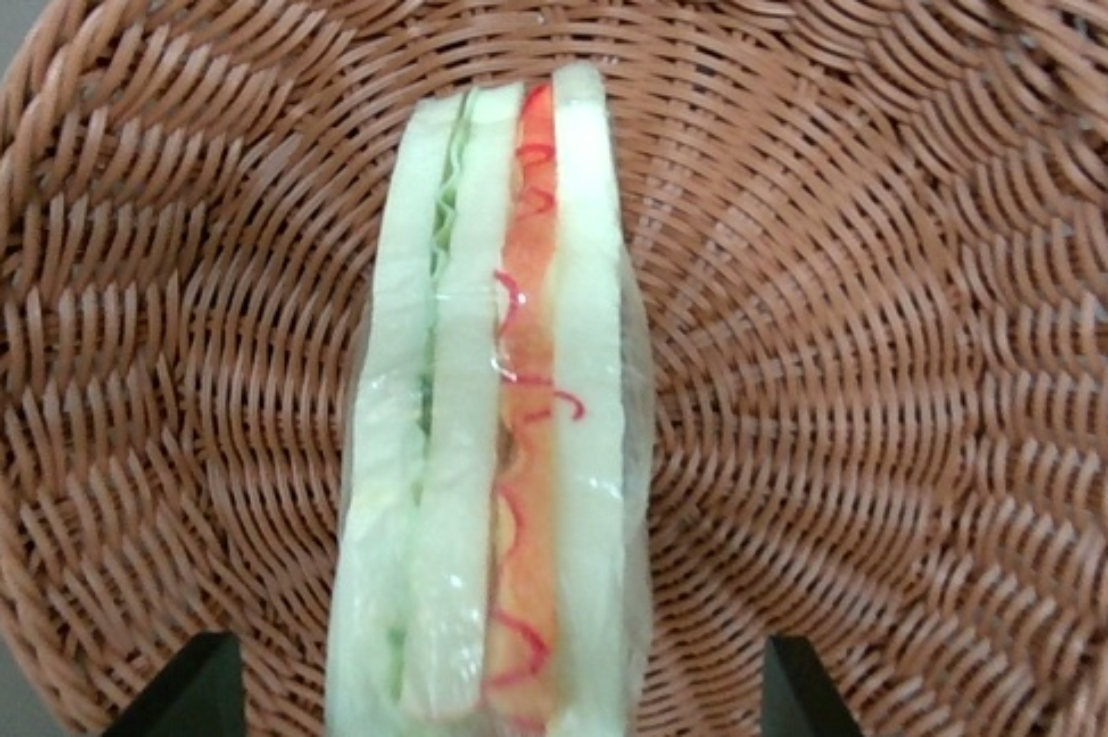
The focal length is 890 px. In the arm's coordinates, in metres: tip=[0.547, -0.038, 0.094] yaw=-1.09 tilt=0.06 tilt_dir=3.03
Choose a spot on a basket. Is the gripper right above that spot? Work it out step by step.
Basket: at (924, 228)
Going straight down, the gripper lands at: (509, 649)
Gap right in the image ≈ 0.101 m
Gap up in the image ≈ 0.072 m
Image right, in the arm's axes = (cos(yaw), sin(yaw)) = (cos(-1.09), sin(-1.09)) = (0.462, -0.887)
Image up, in the arm's axes = (-sin(yaw), cos(yaw)) = (0.887, 0.462)
Move = gap right × image right + gap up × image up = 0.101 × (0.462, -0.887) + 0.072 × (0.887, 0.462) = (0.111, -0.056) m
New position = tip + move = (0.547, -0.038) + (0.111, -0.056) = (0.658, -0.094) m
Length of the move = √(0.111² + (-0.056)²) = 0.124 m
Lined up (within 0.02 m)? 0.124 ≥ 0.02, so no
